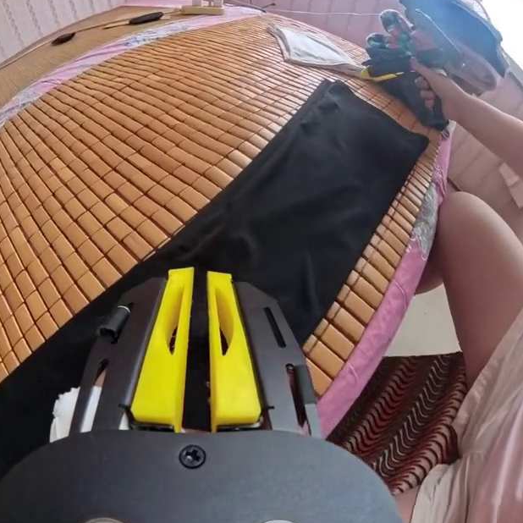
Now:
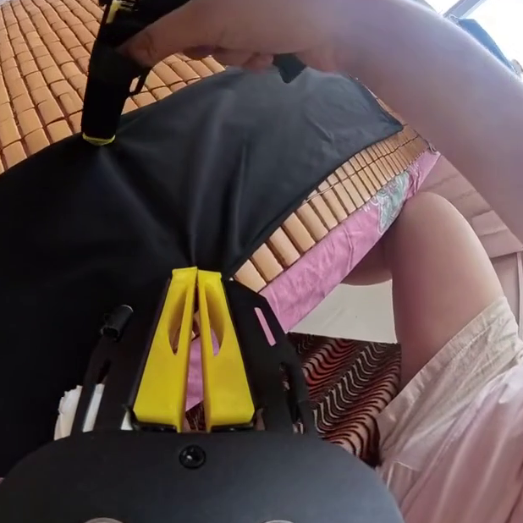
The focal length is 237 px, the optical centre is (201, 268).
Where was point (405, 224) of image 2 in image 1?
[446, 233]
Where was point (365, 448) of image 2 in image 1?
[444, 450]
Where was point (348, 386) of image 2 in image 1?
[424, 402]
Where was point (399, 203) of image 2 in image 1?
[433, 218]
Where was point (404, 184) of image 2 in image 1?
[434, 196]
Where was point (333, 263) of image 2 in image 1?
[392, 315]
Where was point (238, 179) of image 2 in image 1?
[302, 283]
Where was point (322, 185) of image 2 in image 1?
[369, 248]
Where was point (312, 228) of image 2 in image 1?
[370, 299]
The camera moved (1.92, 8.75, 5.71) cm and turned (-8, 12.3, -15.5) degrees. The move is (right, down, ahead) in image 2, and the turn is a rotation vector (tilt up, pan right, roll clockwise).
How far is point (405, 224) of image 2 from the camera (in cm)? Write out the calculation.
Same point in image 1: (446, 233)
Lens distortion: too large to triangulate
Estimated depth ≈ 34.0 cm
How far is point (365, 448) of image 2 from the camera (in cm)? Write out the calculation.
Same point in image 1: (444, 450)
Lens distortion: too large to triangulate
Estimated depth ≈ 20.9 cm
